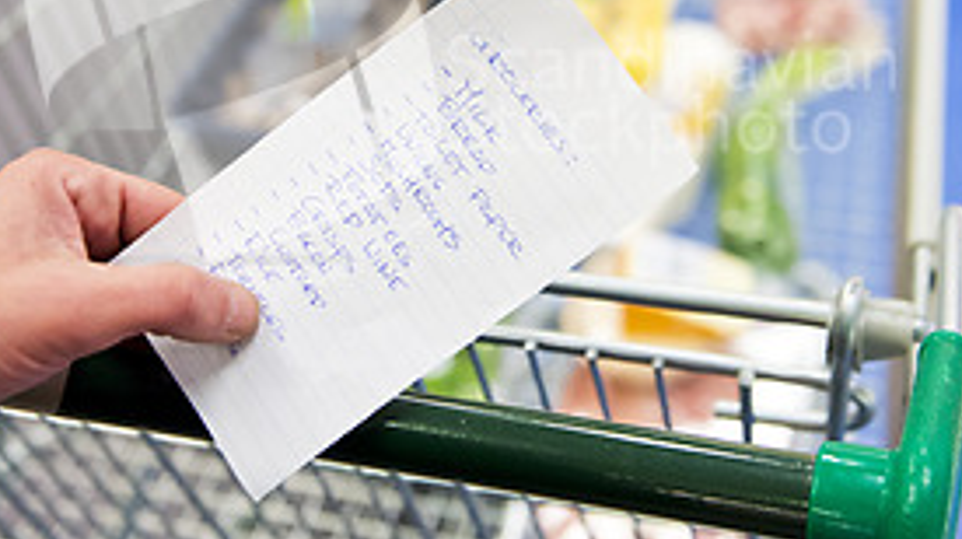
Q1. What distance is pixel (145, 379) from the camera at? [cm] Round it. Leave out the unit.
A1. 100

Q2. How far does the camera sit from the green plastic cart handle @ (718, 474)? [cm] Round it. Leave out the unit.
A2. 93

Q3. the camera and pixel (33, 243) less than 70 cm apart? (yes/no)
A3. No

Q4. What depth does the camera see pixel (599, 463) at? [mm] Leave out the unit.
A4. 946

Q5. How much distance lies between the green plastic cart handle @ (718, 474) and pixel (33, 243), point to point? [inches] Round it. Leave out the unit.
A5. 12

